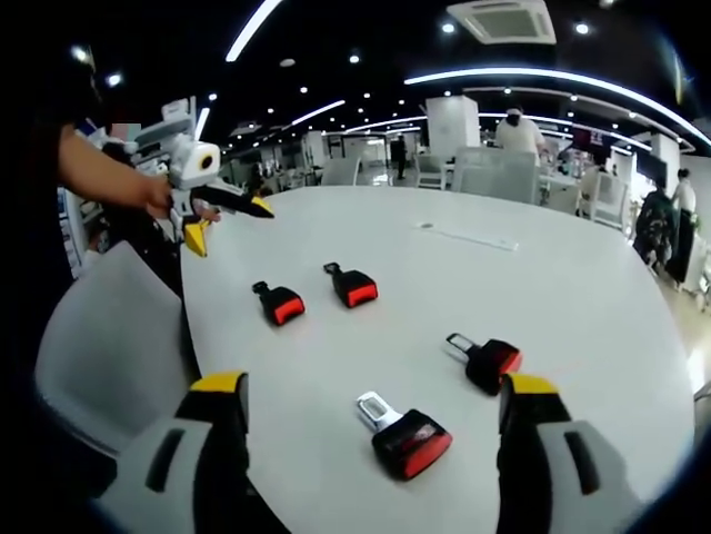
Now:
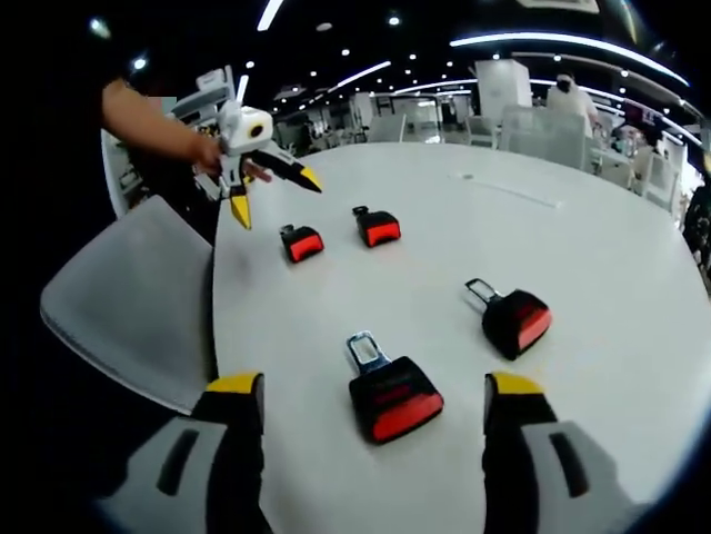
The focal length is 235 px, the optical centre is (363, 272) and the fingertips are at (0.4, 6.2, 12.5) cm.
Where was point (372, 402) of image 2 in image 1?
[396, 450]
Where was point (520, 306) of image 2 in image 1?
[496, 353]
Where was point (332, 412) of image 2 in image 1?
[358, 465]
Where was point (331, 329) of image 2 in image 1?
[335, 392]
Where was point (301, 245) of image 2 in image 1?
[284, 309]
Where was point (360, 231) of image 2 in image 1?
[337, 291]
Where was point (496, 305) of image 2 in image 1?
[476, 354]
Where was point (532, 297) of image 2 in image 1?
[505, 344]
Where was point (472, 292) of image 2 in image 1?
[453, 345]
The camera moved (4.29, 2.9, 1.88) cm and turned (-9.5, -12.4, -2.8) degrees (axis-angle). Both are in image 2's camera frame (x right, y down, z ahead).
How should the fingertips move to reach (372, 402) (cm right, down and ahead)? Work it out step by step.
Match in image 1: (396, 450)
Lens distortion: too large to triangulate
Depth ≈ 11.6 cm
Right of the camera ≈ 0.5 cm
Down from the camera ≈ 7.2 cm
From the fingertips = (right, down, depth) - fingertips = (0.5, 7.2, 11.6) - (0.4, 6.2, 12.5) = (0.1, 1.0, -0.9) cm
Is that point where the fingertips would close? yes
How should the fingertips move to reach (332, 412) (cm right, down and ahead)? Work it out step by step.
Match in image 1: (358, 465)
Lens distortion: significant, but it mostly cancels in the depth
Corrected for the turn = (358, 465) rotated by (9.5, 12.4, 2.8) degrees = (400, 410)
Shift in x = 400 - 332 = 68 px
Pixels from centre = 400 - 363 = 37 px
Depth = (focal length · move right - pixels from centre · move ahead) / shift = (235 · 4.29 - 37 · 1.88) / 68 = (1008.15 - 69.56) / 68 = 938.59 / 68 = 13.8 cm
Right of the camera ≈ -2.1 cm
Down from the camera ≈ 9.4 cm
From the fingertips = (right, down, depth) - fingertips = (-2.1, 9.4, 13.8) - (0.4, 6.2, 12.5) = (-2.5, 3.2, 1.3) cm
Is that point where the fingertips would close? no
